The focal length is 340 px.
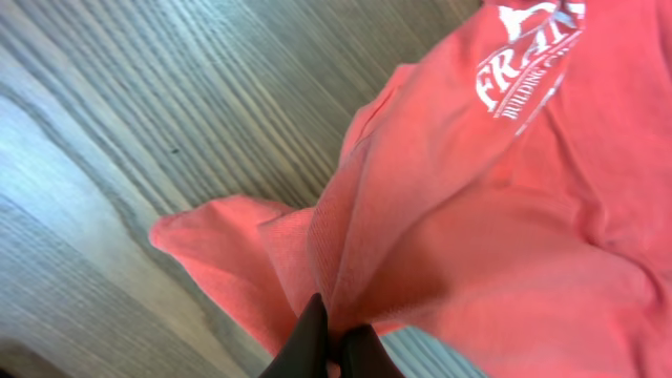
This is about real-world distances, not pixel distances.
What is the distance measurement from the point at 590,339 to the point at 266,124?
0.25 m

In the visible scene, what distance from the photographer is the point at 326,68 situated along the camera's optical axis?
21.2cm

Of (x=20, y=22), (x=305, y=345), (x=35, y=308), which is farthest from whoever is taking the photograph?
(x=35, y=308)

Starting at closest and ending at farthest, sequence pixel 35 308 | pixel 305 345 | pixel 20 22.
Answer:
pixel 305 345, pixel 20 22, pixel 35 308

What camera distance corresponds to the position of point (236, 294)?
191 millimetres

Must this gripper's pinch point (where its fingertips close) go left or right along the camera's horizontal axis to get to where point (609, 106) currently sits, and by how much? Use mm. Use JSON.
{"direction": "right", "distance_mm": 170}

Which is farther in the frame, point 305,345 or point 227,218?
point 227,218

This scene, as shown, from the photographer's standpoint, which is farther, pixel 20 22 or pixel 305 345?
pixel 20 22

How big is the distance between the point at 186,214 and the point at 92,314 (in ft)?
0.28

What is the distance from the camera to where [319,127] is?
0.711ft

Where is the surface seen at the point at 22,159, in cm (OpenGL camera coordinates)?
(-17.6, 1.7, -18.9)

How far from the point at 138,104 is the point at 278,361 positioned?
189mm

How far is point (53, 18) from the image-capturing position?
0.18 m

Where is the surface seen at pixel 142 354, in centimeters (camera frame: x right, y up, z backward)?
(-12.6, -10.6, -21.8)

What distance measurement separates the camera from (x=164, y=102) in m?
0.20

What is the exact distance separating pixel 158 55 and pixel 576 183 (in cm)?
26.2

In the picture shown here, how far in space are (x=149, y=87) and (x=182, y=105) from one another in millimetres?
20

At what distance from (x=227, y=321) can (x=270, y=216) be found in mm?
82

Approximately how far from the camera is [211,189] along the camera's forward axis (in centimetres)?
21.0

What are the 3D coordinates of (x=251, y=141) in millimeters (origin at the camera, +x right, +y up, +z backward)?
(-52, 30, -210)

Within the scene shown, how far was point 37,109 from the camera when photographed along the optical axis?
187 mm

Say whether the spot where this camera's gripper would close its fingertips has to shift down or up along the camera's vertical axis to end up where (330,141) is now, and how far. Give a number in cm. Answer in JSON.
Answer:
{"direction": "up", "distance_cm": 6.5}

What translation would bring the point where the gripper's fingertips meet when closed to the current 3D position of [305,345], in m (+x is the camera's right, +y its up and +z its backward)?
(-0.005, 0.004, 0.030)

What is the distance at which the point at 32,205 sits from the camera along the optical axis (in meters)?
0.19

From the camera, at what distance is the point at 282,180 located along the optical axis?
218mm

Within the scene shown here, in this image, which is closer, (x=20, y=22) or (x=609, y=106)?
(x=20, y=22)

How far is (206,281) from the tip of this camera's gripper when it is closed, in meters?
0.12
